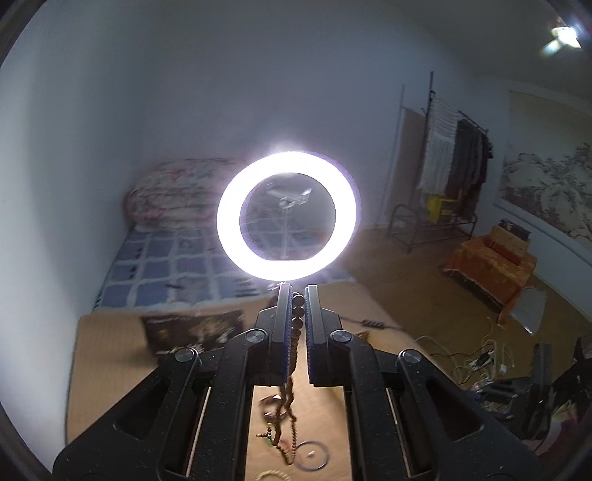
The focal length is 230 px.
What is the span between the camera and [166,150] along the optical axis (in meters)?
1.288

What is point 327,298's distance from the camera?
746 mm

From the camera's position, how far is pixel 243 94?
4.413 ft

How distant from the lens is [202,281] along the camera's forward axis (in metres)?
0.749

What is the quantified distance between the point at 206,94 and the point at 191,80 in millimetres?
157

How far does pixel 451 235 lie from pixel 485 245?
107.1cm

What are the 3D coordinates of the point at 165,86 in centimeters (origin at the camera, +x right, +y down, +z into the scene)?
(-86.6, -97.5, 109.5)

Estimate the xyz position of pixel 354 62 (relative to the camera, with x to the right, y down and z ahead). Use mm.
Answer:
(497, -1456, 1491)

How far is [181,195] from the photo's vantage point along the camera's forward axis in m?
1.020

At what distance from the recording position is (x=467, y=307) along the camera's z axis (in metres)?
1.197

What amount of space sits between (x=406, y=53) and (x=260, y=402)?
9.072 ft

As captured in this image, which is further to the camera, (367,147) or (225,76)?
(367,147)

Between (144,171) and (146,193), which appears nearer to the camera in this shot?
(146,193)

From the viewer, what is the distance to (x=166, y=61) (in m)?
1.006

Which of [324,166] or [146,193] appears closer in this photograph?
[324,166]

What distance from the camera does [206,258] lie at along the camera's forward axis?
89.2 centimetres

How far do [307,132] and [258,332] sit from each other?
1.781 metres

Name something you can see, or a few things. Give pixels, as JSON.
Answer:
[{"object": "long brown bead necklace", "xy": [298, 315]}]
